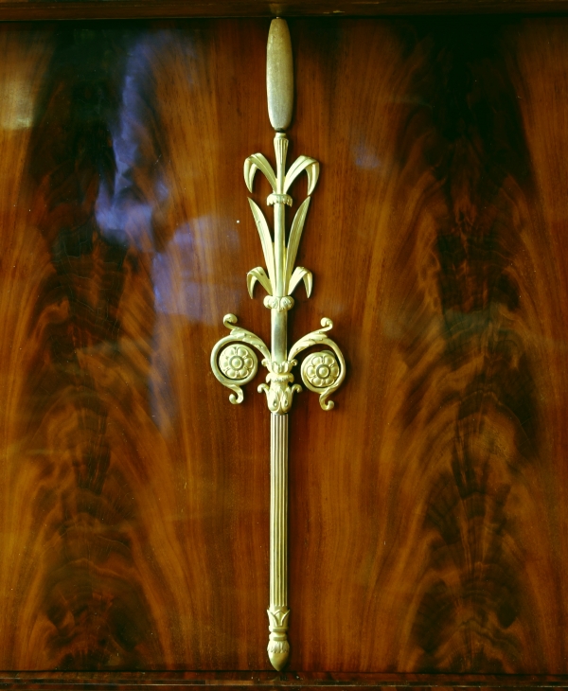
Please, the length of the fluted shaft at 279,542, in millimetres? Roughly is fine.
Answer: The estimate for the length of the fluted shaft at 279,542 is 152 millimetres.
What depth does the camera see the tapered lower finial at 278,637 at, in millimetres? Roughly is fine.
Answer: In this image, the depth of the tapered lower finial at 278,637 is roughly 600 millimetres.
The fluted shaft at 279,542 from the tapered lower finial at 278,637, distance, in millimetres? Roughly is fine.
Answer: From the fluted shaft at 279,542 to the tapered lower finial at 278,637 it is 57 millimetres.
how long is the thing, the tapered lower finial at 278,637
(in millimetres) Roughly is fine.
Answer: Tip to tip, the tapered lower finial at 278,637 measures about 39 millimetres.
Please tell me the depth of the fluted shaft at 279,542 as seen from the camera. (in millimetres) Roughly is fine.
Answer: From where the picture was taken, the fluted shaft at 279,542 is about 600 millimetres away.
